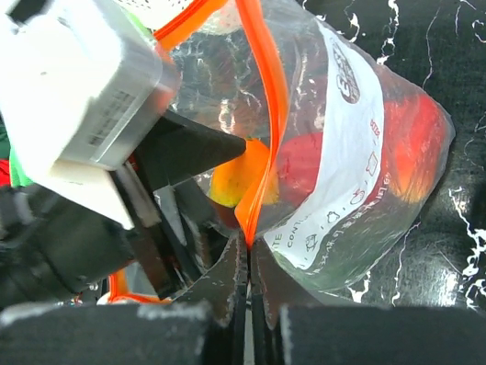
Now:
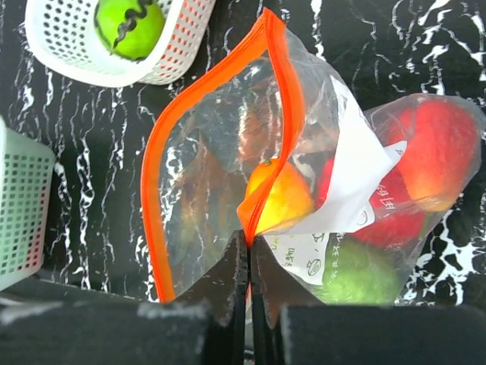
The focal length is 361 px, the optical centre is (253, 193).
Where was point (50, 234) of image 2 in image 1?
hidden
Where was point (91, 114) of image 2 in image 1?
hidden
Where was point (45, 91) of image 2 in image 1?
hidden
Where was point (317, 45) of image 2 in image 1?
out of view
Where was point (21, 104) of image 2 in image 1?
hidden
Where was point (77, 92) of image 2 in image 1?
hidden
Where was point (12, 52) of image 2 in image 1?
hidden
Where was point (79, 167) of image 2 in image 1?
hidden
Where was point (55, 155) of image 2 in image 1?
hidden
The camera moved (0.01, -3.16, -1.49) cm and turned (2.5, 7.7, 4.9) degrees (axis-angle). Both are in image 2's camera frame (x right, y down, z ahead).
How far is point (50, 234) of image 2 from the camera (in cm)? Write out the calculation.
Same point in image 1: hidden, so can't triangulate
Depth ~ 55.0 cm
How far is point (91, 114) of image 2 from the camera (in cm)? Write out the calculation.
Same point in image 1: hidden, so can't triangulate
Depth ~ 52.0 cm
